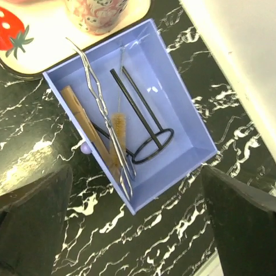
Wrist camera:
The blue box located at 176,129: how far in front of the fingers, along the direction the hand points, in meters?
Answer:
0.20
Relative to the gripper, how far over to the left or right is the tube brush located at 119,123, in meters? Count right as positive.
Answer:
-0.03
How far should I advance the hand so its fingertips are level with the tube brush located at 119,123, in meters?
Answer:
0.17
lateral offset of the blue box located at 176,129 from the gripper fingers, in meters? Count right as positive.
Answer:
+0.07
